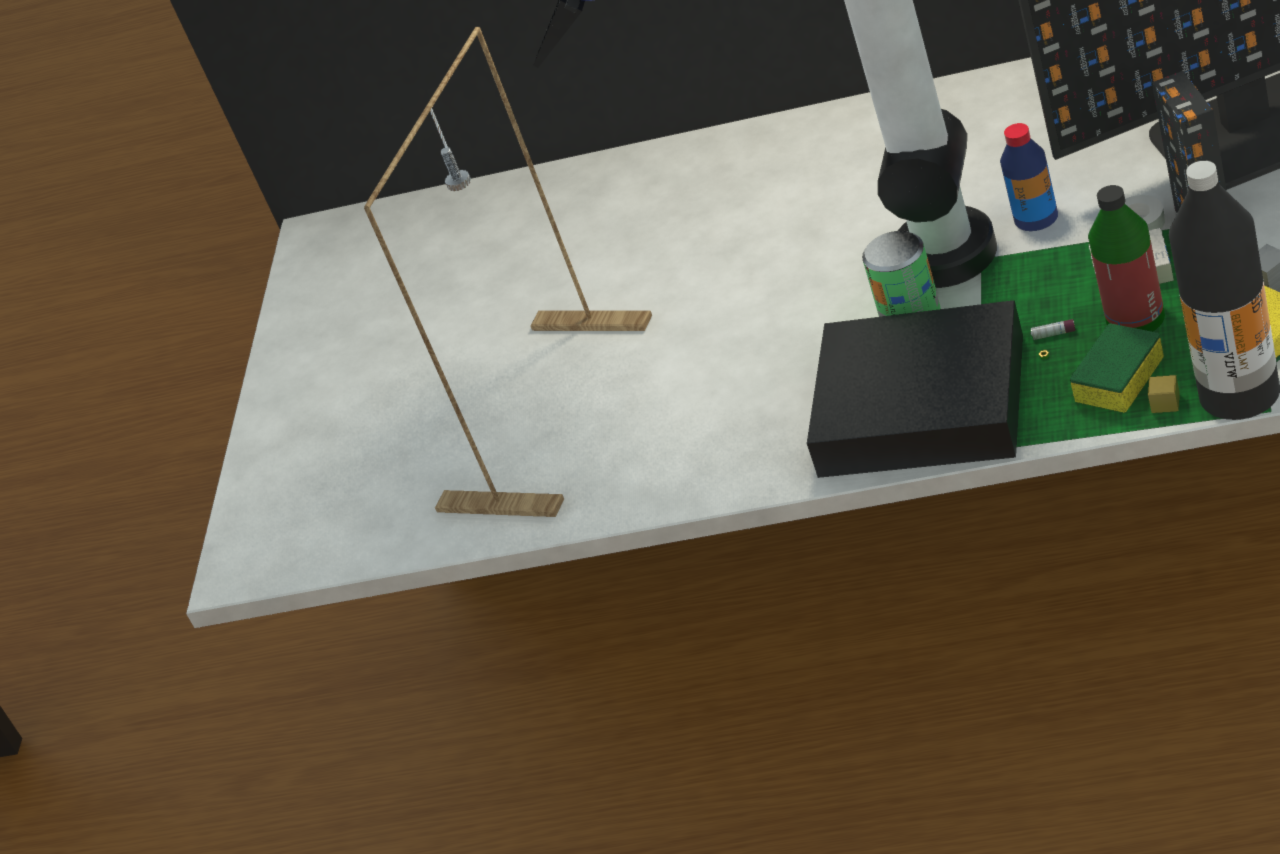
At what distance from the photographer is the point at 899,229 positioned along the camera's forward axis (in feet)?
10.011

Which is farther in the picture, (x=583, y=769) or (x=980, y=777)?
(x=583, y=769)

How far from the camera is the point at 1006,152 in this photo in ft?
9.774

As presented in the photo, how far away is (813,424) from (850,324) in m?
0.171

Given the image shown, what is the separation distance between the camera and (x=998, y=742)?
342.0 cm

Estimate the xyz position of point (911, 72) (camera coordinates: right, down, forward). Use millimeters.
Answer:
(312, -407, 2828)

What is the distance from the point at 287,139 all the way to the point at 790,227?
0.750 meters

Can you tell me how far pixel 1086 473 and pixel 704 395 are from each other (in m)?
0.993

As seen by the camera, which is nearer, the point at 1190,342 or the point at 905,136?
the point at 1190,342

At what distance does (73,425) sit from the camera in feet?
15.144

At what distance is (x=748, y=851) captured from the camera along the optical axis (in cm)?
340.3

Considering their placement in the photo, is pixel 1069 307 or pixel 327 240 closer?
pixel 1069 307

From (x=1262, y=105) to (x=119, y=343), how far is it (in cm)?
249.7

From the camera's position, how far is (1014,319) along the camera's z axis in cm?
284.0

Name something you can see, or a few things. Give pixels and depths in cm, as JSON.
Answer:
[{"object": "box", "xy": [917, 390], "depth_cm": 278.8}, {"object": "bottle", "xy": [1125, 264], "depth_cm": 276.5}]

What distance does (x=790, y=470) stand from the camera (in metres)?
2.835

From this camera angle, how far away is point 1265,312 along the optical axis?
8.596ft

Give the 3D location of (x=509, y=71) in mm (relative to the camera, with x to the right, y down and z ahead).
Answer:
(-178, -484, 3354)
